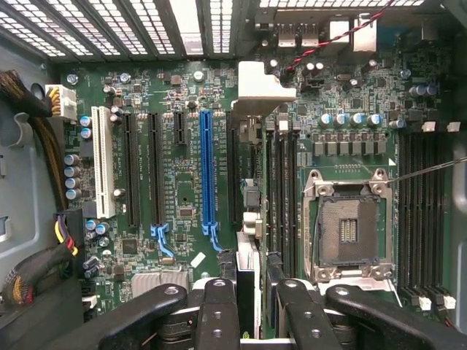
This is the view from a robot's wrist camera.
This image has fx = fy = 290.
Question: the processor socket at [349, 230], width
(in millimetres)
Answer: 77 millimetres

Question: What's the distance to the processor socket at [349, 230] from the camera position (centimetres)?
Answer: 24.0 centimetres

